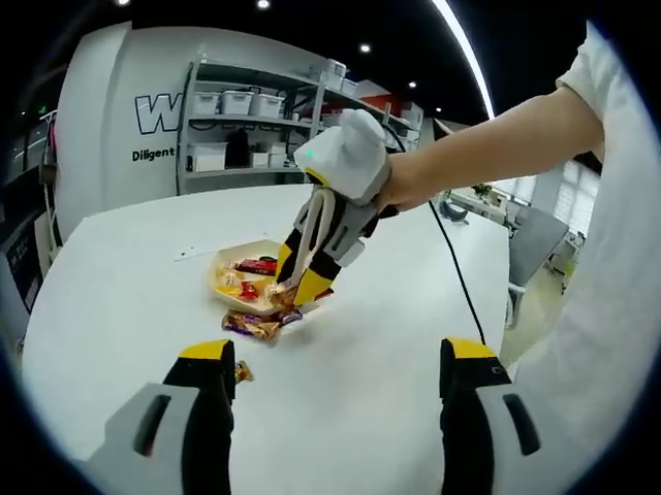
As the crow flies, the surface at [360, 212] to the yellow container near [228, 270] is 0.271 metres.
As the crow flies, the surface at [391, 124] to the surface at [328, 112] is 1.668 metres.
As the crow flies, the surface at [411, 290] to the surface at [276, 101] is 2.318 metres.
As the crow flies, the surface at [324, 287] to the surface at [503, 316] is 0.443 metres.
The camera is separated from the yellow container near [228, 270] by 0.359 metres.
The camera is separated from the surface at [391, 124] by 3.926 metres.
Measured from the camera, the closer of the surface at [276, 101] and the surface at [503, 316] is the surface at [503, 316].
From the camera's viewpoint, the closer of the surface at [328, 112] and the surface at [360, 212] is the surface at [360, 212].
